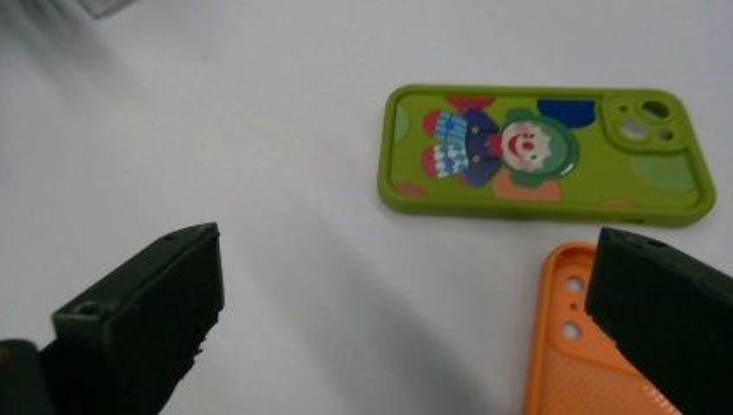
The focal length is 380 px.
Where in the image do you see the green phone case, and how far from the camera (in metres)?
(545, 154), 0.183 metres

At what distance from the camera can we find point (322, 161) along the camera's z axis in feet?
0.677

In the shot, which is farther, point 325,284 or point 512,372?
point 325,284

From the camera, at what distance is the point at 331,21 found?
0.258 m

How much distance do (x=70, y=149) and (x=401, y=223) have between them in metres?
0.211

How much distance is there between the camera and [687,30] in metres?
0.223

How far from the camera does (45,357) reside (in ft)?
0.174

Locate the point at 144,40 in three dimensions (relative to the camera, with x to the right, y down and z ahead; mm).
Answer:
(-161, -121, 270)

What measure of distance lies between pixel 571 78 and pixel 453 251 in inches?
5.07

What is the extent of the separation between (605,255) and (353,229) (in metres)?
0.120

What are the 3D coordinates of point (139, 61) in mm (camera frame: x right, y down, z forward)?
(-159, -102, 261)

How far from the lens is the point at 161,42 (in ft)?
0.877

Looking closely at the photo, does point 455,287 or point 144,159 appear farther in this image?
point 144,159

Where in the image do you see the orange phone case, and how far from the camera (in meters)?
(588,344), 0.151 meters

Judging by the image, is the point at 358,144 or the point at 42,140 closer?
the point at 358,144

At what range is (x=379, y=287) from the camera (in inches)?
6.76

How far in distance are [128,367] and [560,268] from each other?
0.163 m

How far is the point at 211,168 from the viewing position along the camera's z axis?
0.212 m

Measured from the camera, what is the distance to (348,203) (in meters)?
0.193
